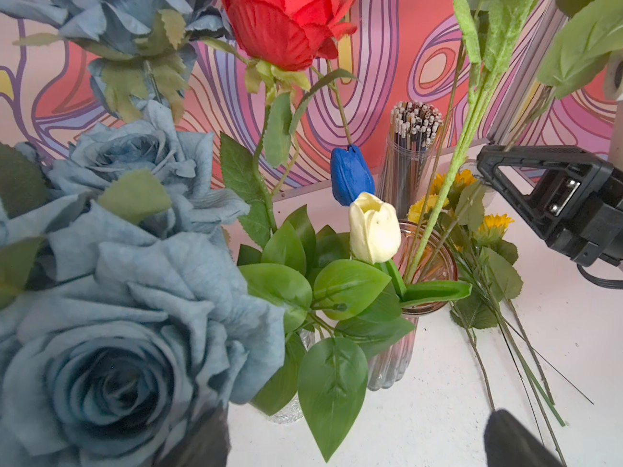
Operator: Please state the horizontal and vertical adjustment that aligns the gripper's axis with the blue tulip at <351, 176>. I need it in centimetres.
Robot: The gripper should go 0.3cm left and 2.3cm up.
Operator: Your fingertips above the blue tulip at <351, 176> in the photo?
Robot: No.
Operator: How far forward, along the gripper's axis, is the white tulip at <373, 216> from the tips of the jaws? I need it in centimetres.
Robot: Around 11.4cm forward.
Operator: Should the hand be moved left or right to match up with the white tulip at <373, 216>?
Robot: Confirmed: right.
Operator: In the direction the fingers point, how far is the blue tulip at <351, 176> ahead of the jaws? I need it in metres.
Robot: That'd be 0.169m.
